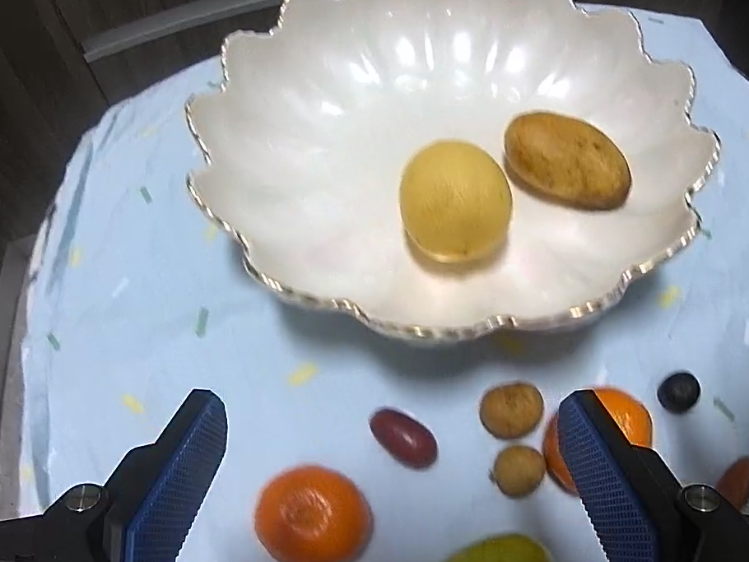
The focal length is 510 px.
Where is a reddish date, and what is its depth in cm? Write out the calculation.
Location: (404, 436)
Edges: (374, 413), (434, 462)
Size in the image = sqrt((434 - 374)^2 + (462 - 413)^2) = 77 px
Actual size: about 3.4 cm
Distance from the camera = focal length * actual size / size in the image = 510 * 3.4 / 77 = 22.5 cm
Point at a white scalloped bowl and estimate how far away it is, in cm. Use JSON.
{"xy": [322, 109], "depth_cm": 32.1}
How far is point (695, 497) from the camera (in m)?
0.069
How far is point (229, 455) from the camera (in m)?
0.216
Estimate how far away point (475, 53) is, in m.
0.337
